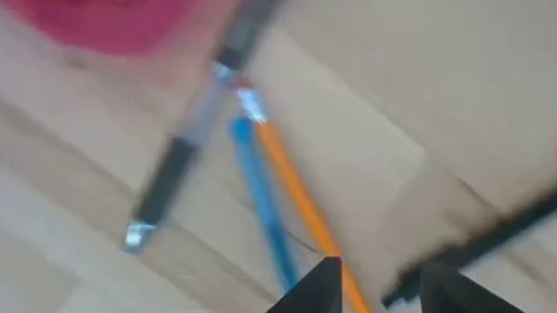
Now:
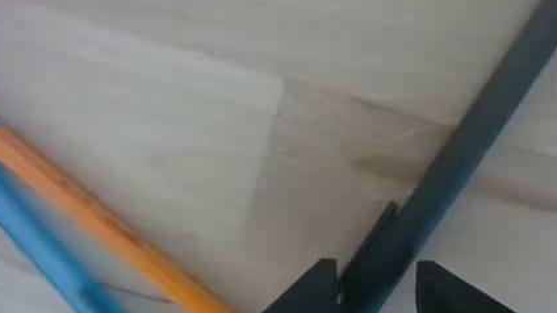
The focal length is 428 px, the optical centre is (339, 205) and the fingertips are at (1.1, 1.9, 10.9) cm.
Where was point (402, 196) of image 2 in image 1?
[460, 240]
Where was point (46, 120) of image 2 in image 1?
[292, 124]
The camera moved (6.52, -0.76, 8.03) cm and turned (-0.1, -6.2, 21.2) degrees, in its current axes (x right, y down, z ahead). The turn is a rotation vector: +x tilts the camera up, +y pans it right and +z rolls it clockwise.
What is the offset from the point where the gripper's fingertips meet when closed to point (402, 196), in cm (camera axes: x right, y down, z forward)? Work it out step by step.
Match in image 1: (460, 240)
Lens distortion: small
Without the rotation = (460, 240) rotated by (0.1, 6.2, -21.2) degrees = (515, 184)
Shift in x = 515 - 402 = 113 px
Pixels from centre = 515 - 339 = 176 px
Depth = (focal length * move right - pixels from centre * move ahead) / shift = (428 * 6.52 - 176 * 8.03) / 113 = (2790.56 - 1413.28) / 113 = 1377.28 / 113 = 12.2 cm
Right of the camera = (x - centre x) * depth / focal length = (402 - 339) * 12.2 / 428 = 1.8 cm
Down from the camera = (y - centre y) * depth / focal length = (196 - 205) * 12.2 / 428 = -0.3 cm
Offset = (right, down, depth) - fingertips = (1.8, -0.3, 12.2) - (1.1, 1.9, 10.9) = (0.7, -2.2, 1.3) cm
Would the fingertips close on that exact spot? no
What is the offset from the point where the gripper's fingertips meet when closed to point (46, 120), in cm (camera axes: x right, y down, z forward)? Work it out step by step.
Match in image 1: (292, 124)
Lens distortion: small
Without the rotation = (292, 124) rotated by (0.1, 6.2, -21.2) degrees = (312, 138)
Shift in x = 312 - 46 = 266 px
Pixels from centre = 312 - 339 = -27 px
Depth = (focal length * move right - pixels from centre * move ahead) / shift = (428 * 6.52 - (-27) * 8.03) / 266 = (2790.56 - (-216.81)) / 266 = 3007.37 / 266 = 11.3 cm
Right of the camera = (x - centre x) * depth / focal length = (46 - 339) * 11.3 / 428 = -7.7 cm
Down from the camera = (y - centre y) * depth / focal length = (120 - 205) * 11.3 / 428 = -2.2 cm
Offset = (right, down, depth) - fingertips = (-7.7, -2.2, 11.3) - (1.1, 1.9, 10.9) = (-8.8, -4.1, 0.4) cm
Would the fingertips close on that exact spot? no
